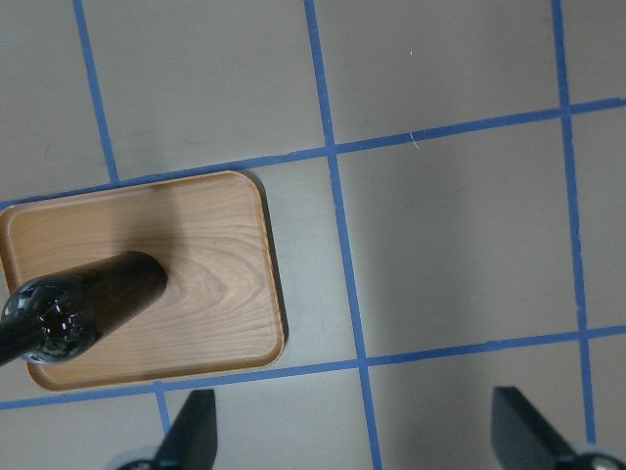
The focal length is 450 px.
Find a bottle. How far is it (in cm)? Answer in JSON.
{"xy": [78, 313], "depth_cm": 35.7}
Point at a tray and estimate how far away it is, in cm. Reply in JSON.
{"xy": [215, 245], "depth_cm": 50.5}
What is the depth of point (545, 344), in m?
0.497
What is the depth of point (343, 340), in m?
0.512
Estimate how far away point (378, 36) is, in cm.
46.5
